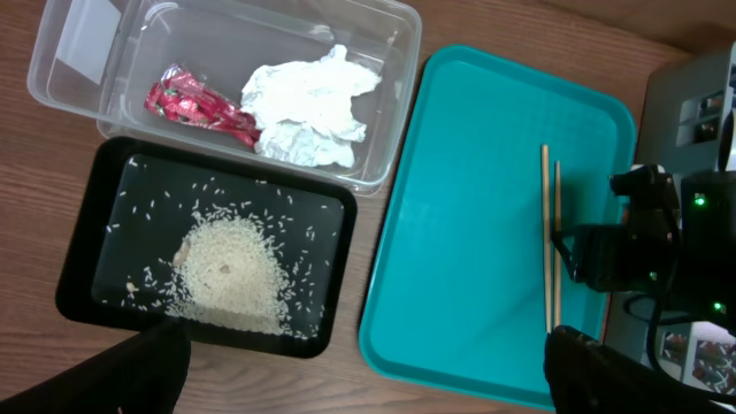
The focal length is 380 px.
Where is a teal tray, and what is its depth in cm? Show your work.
Pixel: (453, 335)
Edges: (458, 392), (539, 72)
Span in the image = √((539 - 458)² + (392 - 72)²) = 330 px
Actual span ≈ 41.8 cm
Distance = focal length × actual span / span in the image = 380 × 41.8 / 330 = 48.1 cm
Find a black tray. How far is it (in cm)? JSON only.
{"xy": [110, 253], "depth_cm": 39.9}
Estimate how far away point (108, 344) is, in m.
0.396
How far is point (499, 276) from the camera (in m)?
0.471
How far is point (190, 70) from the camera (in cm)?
42.5
